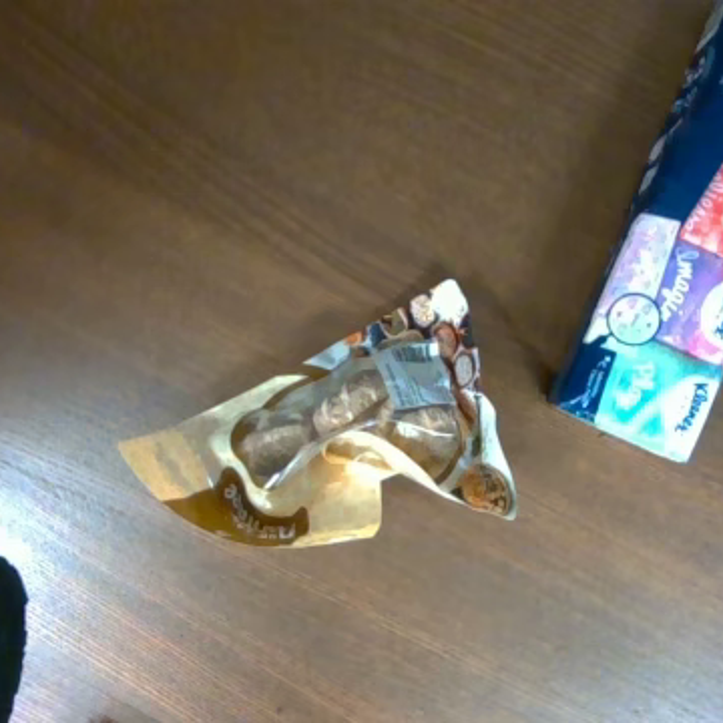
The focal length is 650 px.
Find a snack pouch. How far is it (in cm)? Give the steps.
Location: (272, 468)
Opposite edges: (213, 532), (484, 397)
Apparent size = sqrt((484 - 213)^2 + (532 - 397)^2) = 303 px
True size: about 16.4 cm
Distance = focal length * true size / apparent size = 650 * 16.4 / 303 = 35.2 cm
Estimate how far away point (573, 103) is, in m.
0.391
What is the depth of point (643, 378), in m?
0.335
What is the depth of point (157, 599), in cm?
40.8
